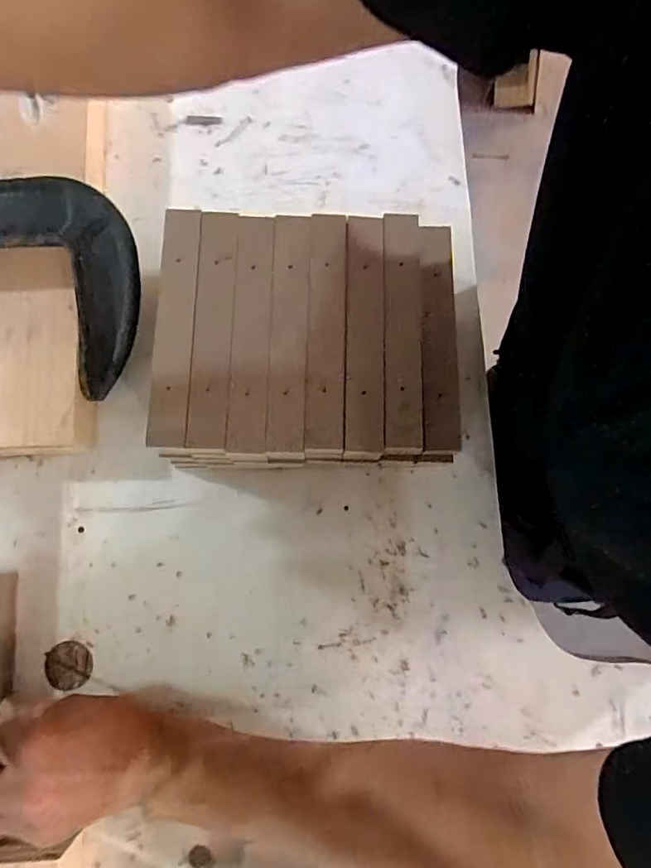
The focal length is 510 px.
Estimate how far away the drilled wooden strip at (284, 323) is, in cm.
35.5
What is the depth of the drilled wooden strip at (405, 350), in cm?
36.6
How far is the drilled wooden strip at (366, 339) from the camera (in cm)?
35.8
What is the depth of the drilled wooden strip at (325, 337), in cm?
35.6
